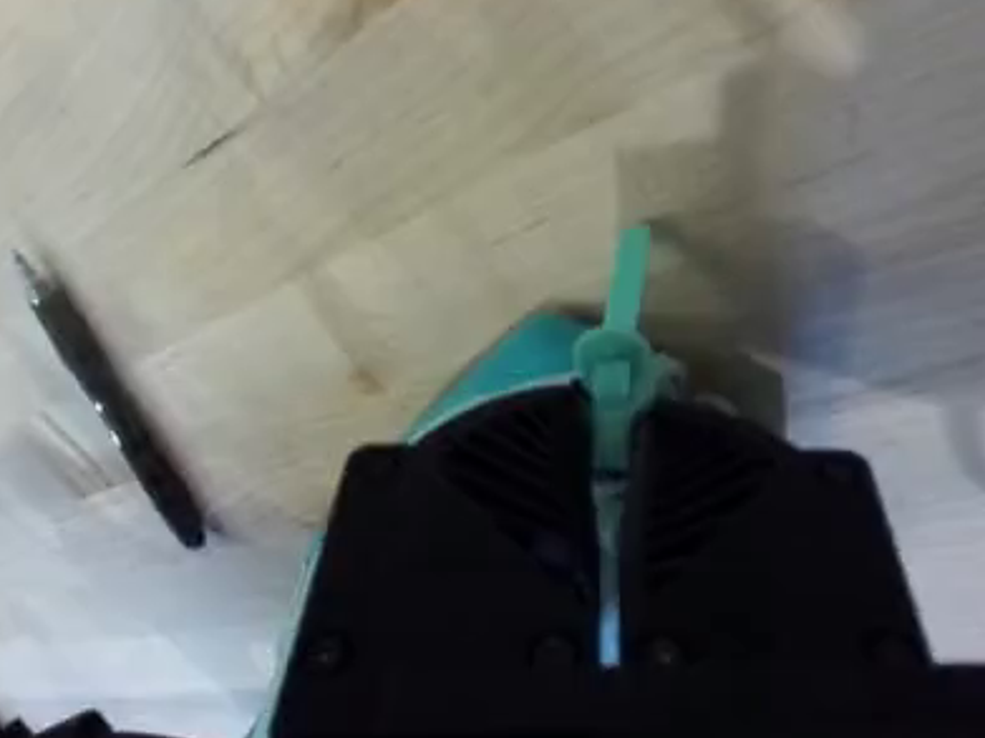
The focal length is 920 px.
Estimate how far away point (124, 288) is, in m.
0.328
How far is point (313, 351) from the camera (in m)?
0.303
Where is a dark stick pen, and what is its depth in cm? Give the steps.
Pixel: (71, 336)
Edges: (22, 255), (199, 545)
Size in the image = sqrt((199 - 22)**2 + (545 - 255)**2) = 340 px
True size ~ 14.1 cm
Distance from the camera = focal length * true size / size in the image = 920 * 14.1 / 340 = 38.2 cm
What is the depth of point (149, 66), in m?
0.260
